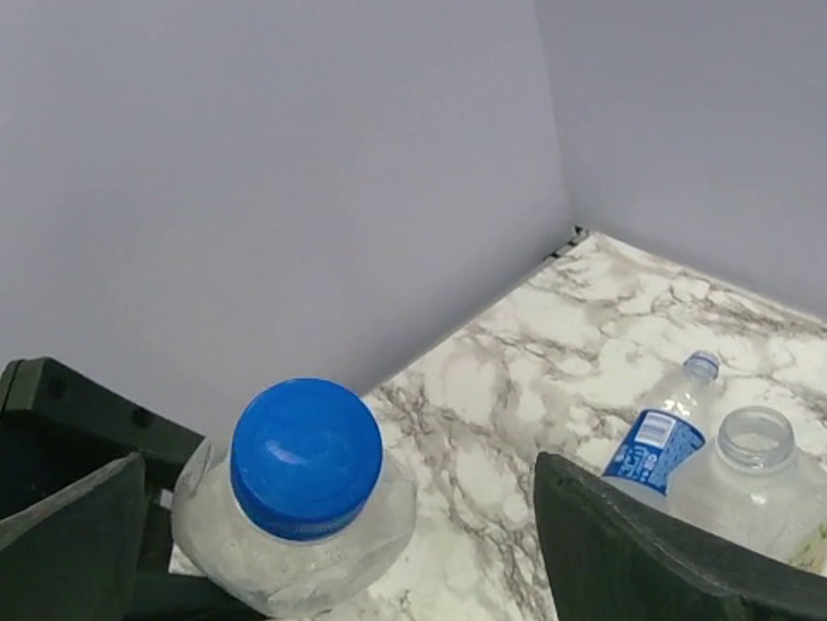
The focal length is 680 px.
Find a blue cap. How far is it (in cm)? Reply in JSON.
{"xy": [306, 444], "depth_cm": 12.7}
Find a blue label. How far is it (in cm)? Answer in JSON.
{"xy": [661, 439], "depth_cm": 58.5}
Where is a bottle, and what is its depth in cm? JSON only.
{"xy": [753, 491], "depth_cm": 37.9}
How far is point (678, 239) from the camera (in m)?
0.79
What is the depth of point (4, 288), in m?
0.59
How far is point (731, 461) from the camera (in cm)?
38.0
